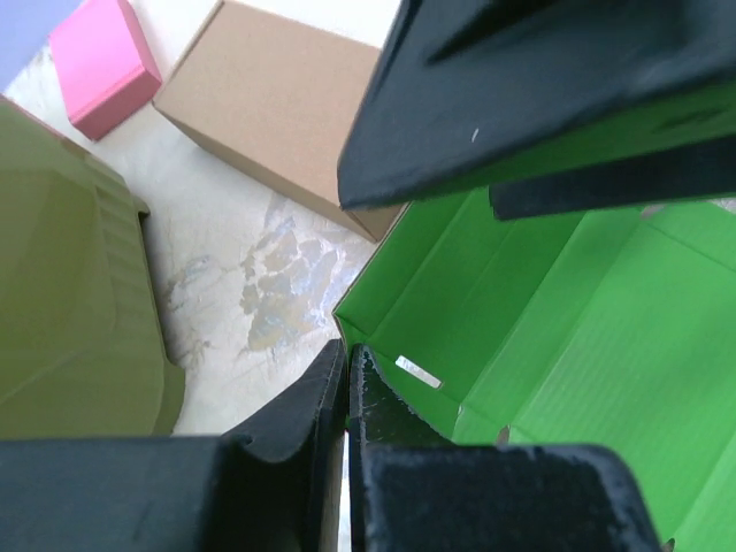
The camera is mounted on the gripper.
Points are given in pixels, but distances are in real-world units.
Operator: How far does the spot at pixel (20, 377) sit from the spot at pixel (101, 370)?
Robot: 4.2 centimetres.
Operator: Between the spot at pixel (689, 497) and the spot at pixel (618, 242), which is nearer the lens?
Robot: The spot at pixel (689, 497).
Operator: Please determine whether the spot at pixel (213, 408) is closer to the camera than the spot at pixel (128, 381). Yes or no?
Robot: No.
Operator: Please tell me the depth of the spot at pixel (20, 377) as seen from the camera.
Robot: 18.5 centimetres.
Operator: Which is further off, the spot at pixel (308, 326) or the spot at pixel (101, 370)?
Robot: The spot at pixel (308, 326).
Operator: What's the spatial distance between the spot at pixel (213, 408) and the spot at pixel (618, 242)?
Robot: 25.1 centimetres.
